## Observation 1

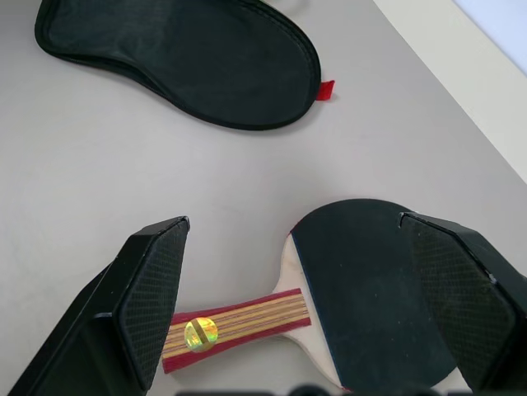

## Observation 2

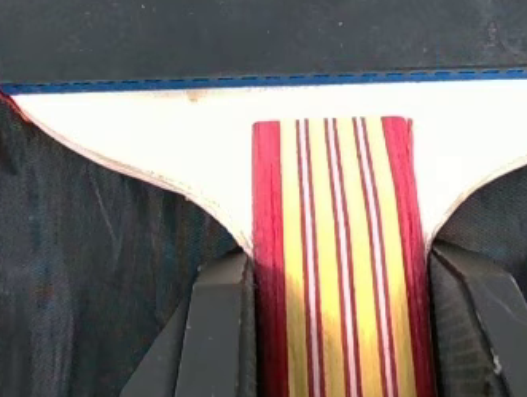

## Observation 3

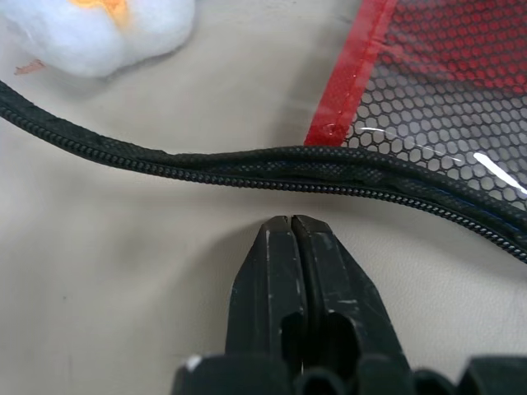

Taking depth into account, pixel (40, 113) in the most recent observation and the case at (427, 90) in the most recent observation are 0.114 meters apart.
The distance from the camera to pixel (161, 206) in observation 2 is 0.108 meters.
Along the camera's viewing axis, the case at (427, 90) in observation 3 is 0.103 meters out.
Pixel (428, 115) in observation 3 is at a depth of 0.099 meters.
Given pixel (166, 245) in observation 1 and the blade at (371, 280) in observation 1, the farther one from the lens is the blade at (371, 280) in observation 1.
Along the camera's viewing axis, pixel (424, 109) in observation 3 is 0.099 meters out.
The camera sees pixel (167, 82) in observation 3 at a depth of 0.127 meters.
